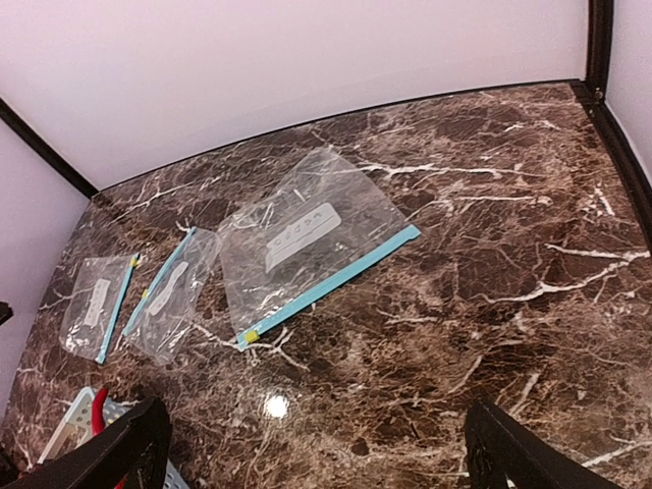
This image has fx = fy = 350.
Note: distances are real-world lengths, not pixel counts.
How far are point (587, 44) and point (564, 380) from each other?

47.5 centimeters

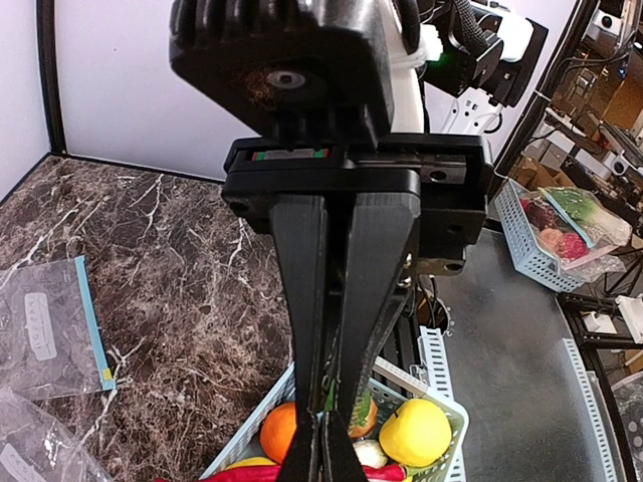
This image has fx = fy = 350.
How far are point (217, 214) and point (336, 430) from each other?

55.8 centimeters

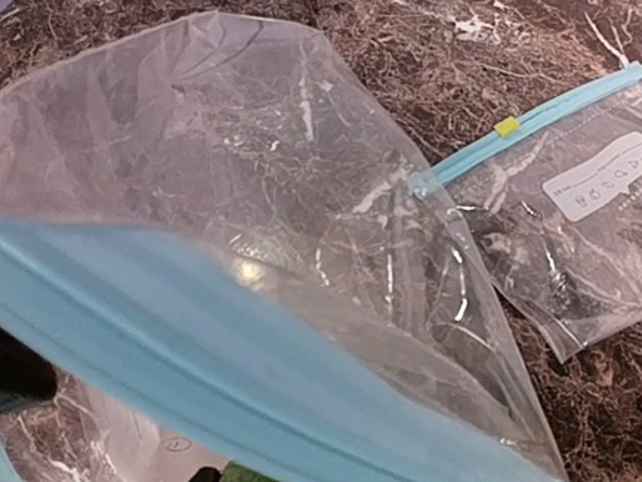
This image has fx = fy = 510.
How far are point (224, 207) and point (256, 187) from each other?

2.2 centimeters

